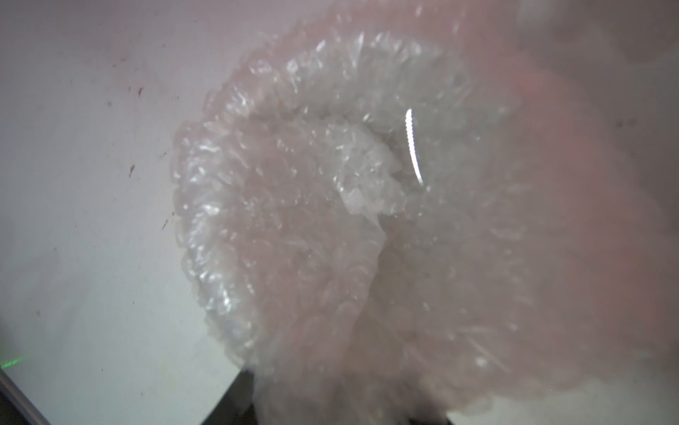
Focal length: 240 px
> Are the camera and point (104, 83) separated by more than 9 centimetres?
yes
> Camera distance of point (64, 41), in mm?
226 millimetres
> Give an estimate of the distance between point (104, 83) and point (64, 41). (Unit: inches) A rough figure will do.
3 inches
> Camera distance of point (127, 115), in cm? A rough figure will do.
21 centimetres
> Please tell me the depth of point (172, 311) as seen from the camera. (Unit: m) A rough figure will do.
0.19 metres
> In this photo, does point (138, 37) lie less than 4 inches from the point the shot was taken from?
no
